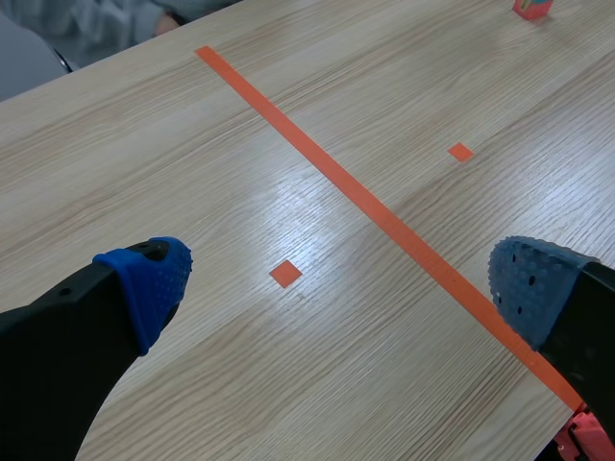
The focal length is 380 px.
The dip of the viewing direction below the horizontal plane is 58°.
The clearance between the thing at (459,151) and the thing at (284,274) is 0.198 m.
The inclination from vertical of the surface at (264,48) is 90°.
